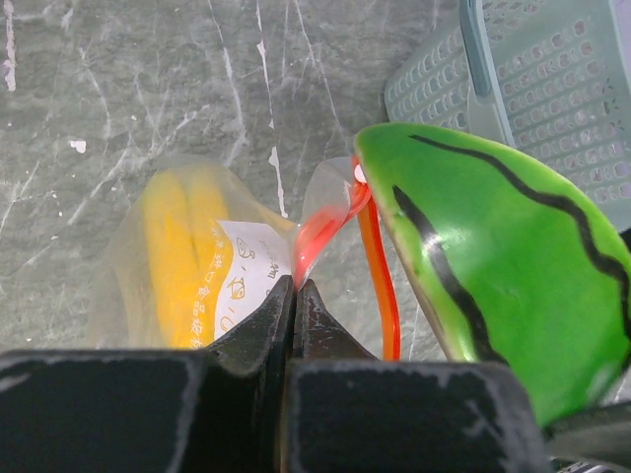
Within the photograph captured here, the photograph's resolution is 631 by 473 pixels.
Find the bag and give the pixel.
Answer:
(188, 256)

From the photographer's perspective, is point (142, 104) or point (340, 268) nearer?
point (142, 104)

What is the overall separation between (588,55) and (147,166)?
41.3 centimetres

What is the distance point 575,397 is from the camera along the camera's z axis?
0.111m

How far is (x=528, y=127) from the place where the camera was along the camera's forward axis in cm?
40.6

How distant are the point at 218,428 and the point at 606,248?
115mm

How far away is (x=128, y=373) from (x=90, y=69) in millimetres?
396

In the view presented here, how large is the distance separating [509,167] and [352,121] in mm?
345

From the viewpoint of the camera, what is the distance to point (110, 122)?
34.6 centimetres

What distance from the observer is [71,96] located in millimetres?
336

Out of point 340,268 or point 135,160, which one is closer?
point 135,160

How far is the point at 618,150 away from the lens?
343 mm

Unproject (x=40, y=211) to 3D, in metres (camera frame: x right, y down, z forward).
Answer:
(-0.228, -0.023, 0.319)

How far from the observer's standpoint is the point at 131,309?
1.104 feet

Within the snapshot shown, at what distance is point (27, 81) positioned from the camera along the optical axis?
0.324 m

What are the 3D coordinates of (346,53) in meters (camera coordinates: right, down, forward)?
(0.038, -0.219, 0.453)

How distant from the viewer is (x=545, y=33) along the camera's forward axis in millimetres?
367

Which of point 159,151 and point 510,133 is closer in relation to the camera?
point 510,133
